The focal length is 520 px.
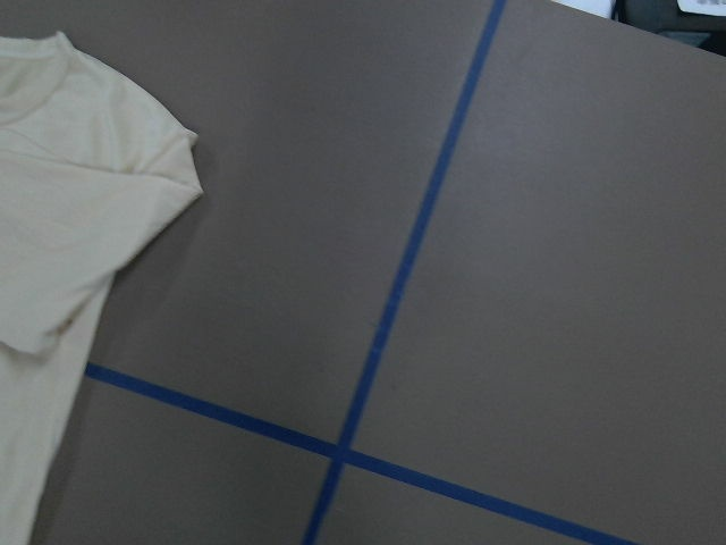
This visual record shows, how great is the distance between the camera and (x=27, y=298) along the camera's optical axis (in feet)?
1.269

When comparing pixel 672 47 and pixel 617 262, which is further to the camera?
pixel 672 47

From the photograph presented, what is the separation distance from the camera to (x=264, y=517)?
0.370m

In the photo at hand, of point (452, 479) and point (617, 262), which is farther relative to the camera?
point (617, 262)

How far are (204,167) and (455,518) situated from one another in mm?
320

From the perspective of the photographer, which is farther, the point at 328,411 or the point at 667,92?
the point at 667,92

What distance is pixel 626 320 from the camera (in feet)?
1.310

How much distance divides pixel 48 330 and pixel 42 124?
6.34 inches

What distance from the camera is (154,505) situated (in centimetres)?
36.9

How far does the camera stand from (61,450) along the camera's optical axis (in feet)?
1.222

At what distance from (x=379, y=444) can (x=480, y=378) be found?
0.088 meters

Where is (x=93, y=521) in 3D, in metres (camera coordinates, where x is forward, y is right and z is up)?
(0.366, -0.190, -0.176)

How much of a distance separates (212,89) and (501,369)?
313 millimetres

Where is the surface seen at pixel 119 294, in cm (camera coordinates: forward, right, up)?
(39.0, -18.2, -1.8)

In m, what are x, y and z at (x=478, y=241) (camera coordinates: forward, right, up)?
(0.405, 0.088, 0.023)

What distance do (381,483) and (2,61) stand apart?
43.8 cm

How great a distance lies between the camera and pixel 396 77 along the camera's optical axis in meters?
0.422

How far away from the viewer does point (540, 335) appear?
0.396 meters

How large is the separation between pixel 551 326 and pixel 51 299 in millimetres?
374

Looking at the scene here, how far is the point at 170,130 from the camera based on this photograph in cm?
40.5

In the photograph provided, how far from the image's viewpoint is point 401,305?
0.395 meters
